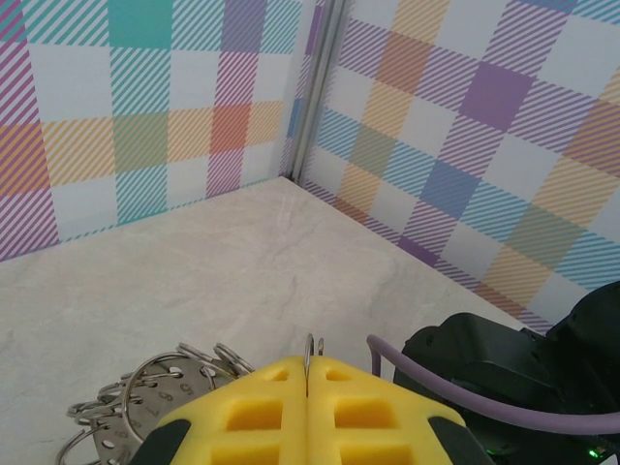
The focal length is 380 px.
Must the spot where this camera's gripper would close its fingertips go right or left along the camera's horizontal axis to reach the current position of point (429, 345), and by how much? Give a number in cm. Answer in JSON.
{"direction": "right", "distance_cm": 7.3}

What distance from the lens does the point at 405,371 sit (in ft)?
0.639

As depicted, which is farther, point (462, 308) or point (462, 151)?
point (462, 151)

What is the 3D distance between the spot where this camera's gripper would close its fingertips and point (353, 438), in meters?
0.035

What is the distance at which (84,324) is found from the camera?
0.431 meters

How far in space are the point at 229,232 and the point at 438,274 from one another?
1.244ft

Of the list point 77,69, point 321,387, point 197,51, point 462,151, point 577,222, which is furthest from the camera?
point 462,151

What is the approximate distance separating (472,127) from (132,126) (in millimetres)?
551

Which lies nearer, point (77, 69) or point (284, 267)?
point (77, 69)

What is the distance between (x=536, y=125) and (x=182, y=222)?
592mm

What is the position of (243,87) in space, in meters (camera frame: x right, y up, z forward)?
(-0.108, 0.259, 0.672)

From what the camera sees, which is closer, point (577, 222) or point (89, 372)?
point (89, 372)

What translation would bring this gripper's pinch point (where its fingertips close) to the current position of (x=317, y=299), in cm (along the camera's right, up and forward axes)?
(1.8, -6.2, 46.5)

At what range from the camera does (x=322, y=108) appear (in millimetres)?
826

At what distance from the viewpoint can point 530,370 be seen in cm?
19.6

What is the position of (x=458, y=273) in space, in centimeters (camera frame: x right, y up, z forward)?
(30.5, -7.9, 75.2)

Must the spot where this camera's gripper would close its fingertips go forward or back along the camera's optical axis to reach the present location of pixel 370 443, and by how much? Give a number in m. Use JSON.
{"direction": "back", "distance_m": 0.034}

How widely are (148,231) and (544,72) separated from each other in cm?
65.4

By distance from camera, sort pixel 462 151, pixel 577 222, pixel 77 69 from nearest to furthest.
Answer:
1. pixel 77 69
2. pixel 577 222
3. pixel 462 151

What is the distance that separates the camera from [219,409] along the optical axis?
67 millimetres

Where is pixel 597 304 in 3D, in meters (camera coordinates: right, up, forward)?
(0.165, -0.040, 0.212)

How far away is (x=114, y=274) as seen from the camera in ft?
1.651

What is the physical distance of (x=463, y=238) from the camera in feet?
2.375

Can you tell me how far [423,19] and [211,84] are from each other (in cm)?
38.1

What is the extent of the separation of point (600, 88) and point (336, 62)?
45.2 centimetres

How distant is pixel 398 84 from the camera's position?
2.337 feet

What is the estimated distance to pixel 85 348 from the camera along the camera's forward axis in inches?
16.03
